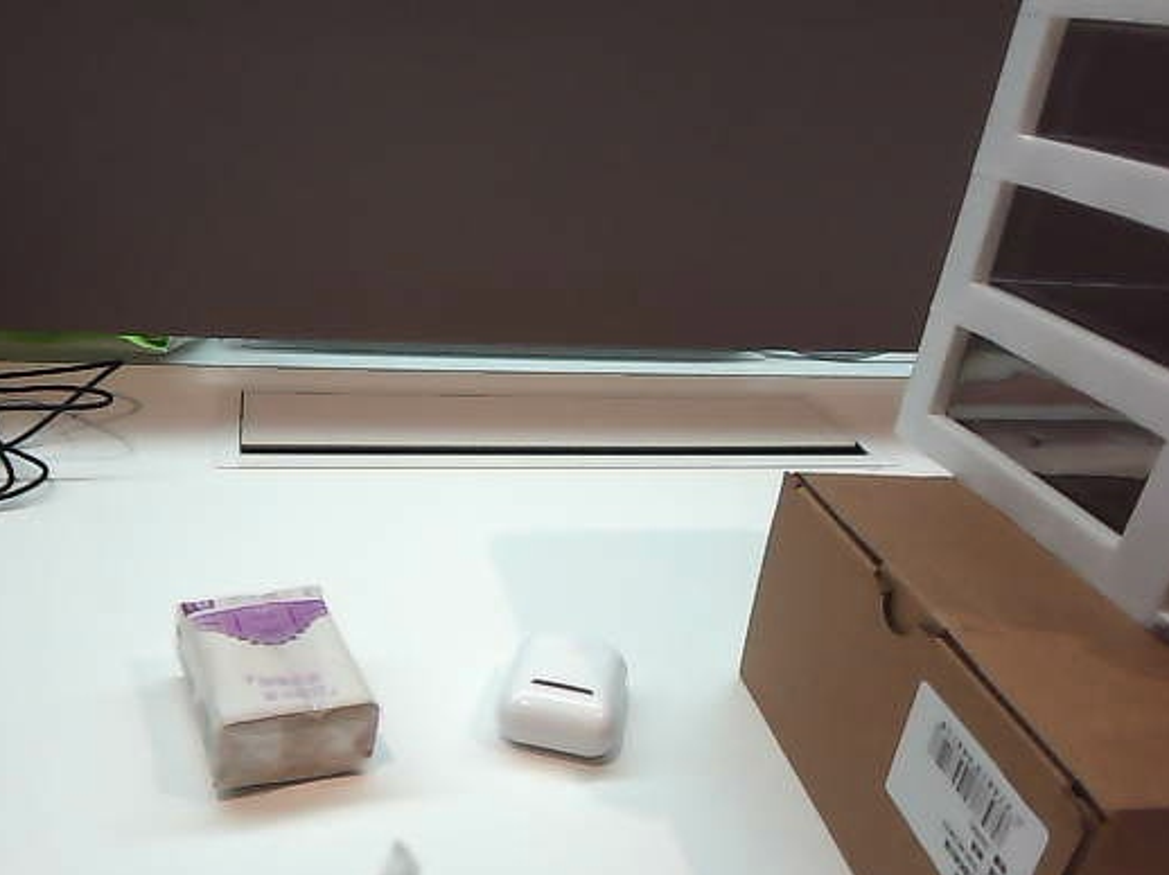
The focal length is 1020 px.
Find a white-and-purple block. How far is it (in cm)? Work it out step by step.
Location: (274, 684)
Edges: (193, 701), (360, 672)
Size in the image = √((360 - 193)² + (701 - 672)²) = 169 px
Physical size ≈ 5.5 cm
Distance from the camera = focal length · physical size / size in the image = 1020 · 5.5 / 169 = 33.2 cm
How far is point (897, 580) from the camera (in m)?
0.303
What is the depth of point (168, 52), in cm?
59.1
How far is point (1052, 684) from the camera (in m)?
0.261
